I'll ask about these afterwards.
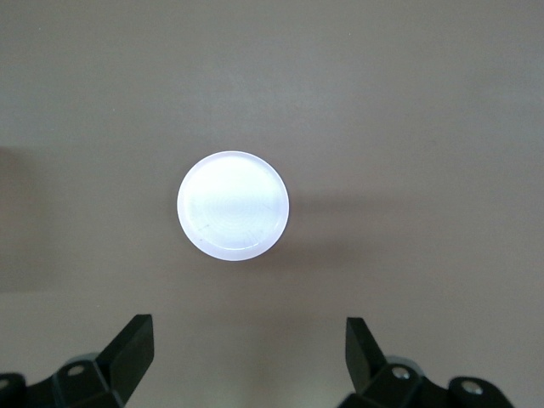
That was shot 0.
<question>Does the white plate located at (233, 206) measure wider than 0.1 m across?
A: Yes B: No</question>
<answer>A</answer>
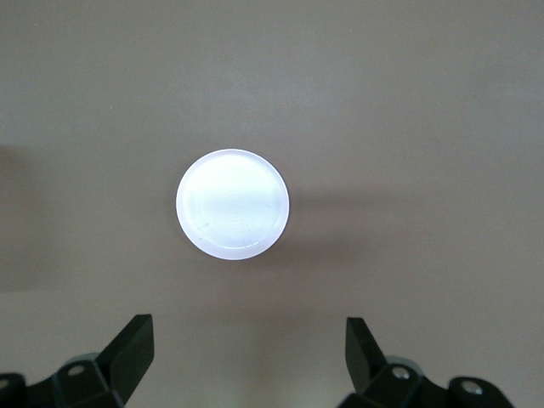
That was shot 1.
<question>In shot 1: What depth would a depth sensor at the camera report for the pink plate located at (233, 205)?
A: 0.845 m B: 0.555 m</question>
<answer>B</answer>
